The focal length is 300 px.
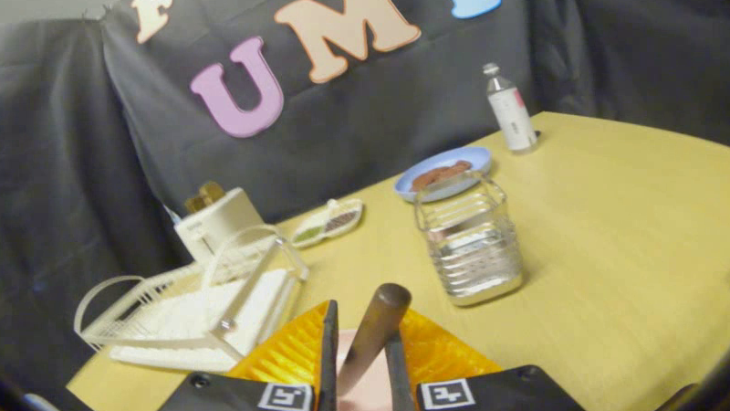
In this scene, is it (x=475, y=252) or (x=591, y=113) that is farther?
(x=591, y=113)

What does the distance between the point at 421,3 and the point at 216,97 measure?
2.397 ft

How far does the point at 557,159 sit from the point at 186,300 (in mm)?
789

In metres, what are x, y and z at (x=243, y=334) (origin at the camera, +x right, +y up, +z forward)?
(-0.162, -0.202, 0.344)

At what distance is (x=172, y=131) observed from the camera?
87.2 centimetres

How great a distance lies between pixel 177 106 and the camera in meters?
0.834

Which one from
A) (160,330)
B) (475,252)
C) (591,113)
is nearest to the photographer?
(475,252)

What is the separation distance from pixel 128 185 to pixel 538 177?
122.7cm

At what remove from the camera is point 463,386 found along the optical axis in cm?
6.4

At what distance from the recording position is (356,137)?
0.869m

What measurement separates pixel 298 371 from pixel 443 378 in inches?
1.78

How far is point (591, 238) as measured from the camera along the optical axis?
0.253 meters

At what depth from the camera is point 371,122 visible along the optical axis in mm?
847

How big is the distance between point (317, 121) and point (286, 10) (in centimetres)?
42.9

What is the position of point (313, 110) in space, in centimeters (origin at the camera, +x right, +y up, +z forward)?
(-15.4, 32.5, 84.1)

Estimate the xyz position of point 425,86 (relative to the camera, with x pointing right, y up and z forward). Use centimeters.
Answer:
(17.7, 39.3, 78.9)

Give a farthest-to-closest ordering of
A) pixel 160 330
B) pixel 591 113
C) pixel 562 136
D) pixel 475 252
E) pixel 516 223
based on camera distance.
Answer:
pixel 591 113, pixel 562 136, pixel 160 330, pixel 516 223, pixel 475 252

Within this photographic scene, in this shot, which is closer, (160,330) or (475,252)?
(475,252)

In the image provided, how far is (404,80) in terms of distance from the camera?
2.590ft

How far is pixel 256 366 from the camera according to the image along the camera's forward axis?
0.081 m

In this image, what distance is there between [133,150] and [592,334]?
4.431ft

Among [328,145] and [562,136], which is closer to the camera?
[562,136]

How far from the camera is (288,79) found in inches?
31.56
